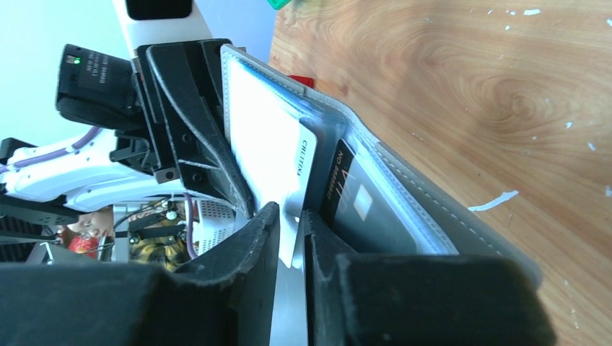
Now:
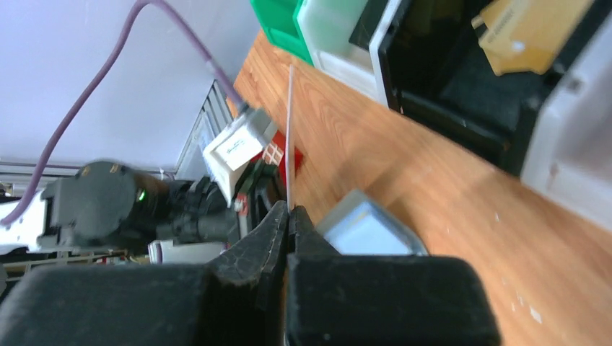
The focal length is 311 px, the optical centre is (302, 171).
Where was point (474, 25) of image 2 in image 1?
out of view
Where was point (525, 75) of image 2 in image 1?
out of view
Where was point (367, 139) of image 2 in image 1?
[351, 16]
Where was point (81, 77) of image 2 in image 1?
hidden
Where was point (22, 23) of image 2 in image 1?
hidden
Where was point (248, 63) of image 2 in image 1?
[272, 51]
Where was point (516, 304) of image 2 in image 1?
[508, 22]
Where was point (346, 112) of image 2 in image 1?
[334, 13]
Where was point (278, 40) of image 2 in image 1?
[279, 1]
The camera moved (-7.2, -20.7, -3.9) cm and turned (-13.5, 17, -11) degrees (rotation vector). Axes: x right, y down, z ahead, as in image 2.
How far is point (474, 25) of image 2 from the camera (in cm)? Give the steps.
In image 1: out of view, so can't triangulate
Depth ≈ 25.1 cm
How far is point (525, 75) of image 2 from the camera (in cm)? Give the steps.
In image 1: out of view, so can't triangulate
Depth ≈ 22.8 cm
